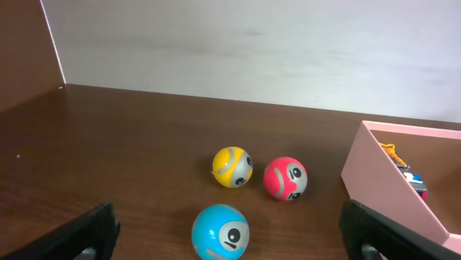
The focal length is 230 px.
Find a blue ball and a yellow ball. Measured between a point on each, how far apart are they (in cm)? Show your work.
Blue ball: at (220, 227), depth ≈ 22.1 cm
Yellow ball: at (233, 162), depth ≈ 32.1 cm
Gap across the image ≈ 4.9 cm
Depth gap = 32.1 − 22.1 = 10.0 cm
Total distance = √(gap across the image² + depth gap²) = √(4.9² + 10.0²) = 11.1 cm
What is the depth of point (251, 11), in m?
0.544
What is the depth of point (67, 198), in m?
0.317
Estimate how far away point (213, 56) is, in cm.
60.4
